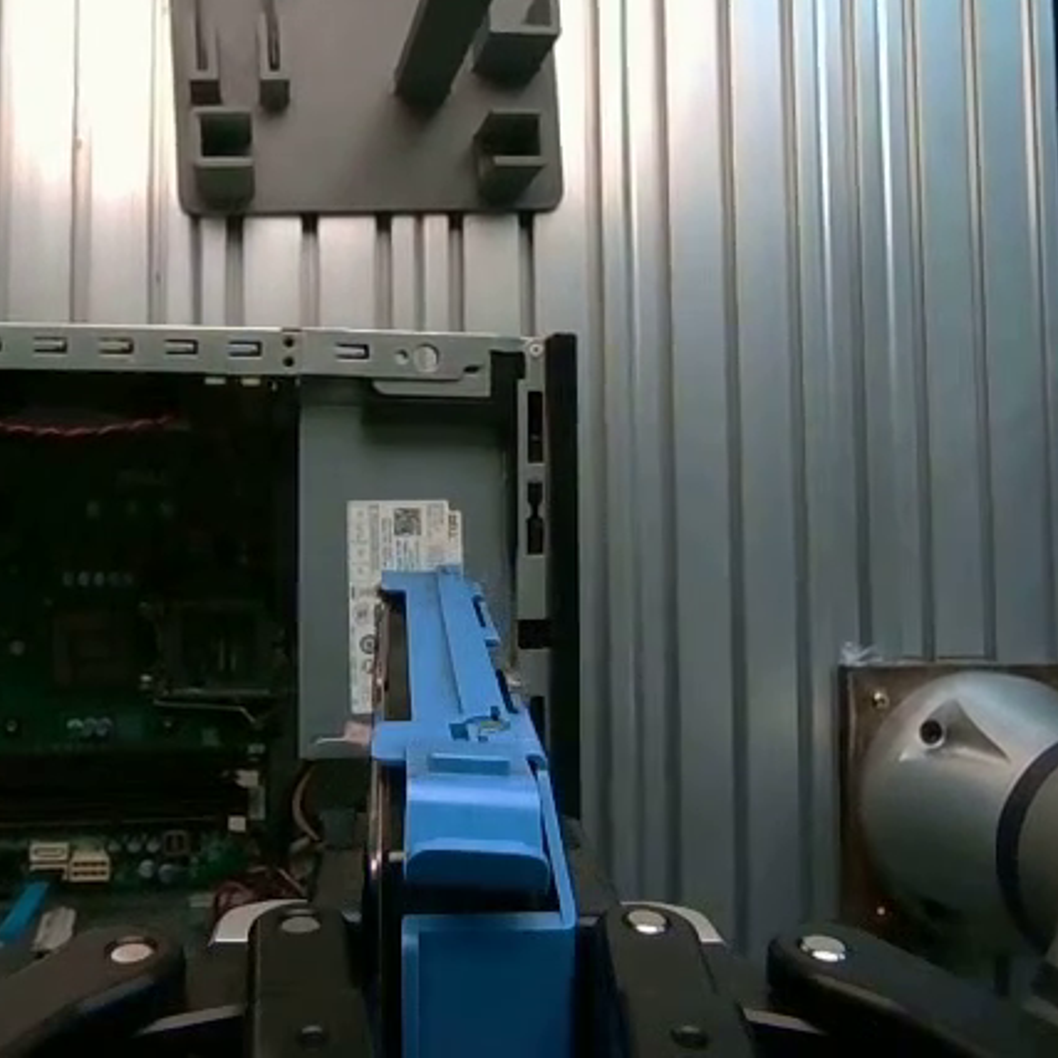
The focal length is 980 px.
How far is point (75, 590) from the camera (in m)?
0.480
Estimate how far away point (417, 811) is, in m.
0.113
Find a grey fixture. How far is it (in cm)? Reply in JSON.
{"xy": [355, 43], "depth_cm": 52.6}
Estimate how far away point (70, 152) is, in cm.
51.2
